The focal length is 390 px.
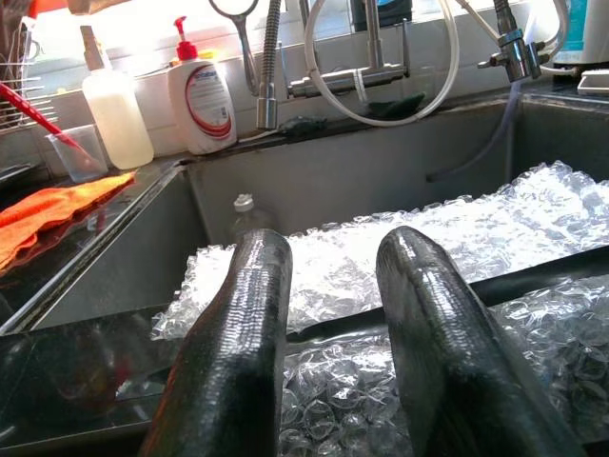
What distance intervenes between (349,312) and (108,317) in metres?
0.144

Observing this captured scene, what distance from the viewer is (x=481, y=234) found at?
16.4 centimetres

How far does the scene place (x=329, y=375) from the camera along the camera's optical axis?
0.119 metres

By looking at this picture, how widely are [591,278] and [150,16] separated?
0.700 meters

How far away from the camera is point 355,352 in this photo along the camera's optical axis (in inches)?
4.84

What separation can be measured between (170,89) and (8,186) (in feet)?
0.954

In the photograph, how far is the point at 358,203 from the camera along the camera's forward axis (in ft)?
2.032

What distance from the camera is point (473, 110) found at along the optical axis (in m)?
0.574

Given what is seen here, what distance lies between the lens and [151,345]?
17.4 cm

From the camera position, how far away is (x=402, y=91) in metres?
0.590

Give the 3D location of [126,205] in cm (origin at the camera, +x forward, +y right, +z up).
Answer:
(40.6, -19.4, 2.3)

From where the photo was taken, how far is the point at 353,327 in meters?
0.131

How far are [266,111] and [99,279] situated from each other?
236 millimetres

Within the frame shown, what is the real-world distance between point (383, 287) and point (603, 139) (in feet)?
1.491

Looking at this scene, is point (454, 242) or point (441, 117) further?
point (441, 117)

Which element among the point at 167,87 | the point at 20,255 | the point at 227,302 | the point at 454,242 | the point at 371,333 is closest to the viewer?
the point at 227,302

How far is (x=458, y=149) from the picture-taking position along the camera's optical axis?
1.954 ft

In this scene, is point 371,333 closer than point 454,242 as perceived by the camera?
Yes

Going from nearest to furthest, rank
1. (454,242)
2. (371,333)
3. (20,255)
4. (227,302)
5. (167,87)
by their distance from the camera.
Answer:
(227,302) → (371,333) → (454,242) → (20,255) → (167,87)

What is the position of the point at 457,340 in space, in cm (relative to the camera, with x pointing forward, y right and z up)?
(6.0, 2.4, -1.8)

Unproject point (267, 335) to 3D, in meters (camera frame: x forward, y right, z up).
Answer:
(0.063, -0.006, -0.018)

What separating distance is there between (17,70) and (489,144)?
0.699 meters

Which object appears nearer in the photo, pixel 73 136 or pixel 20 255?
pixel 20 255
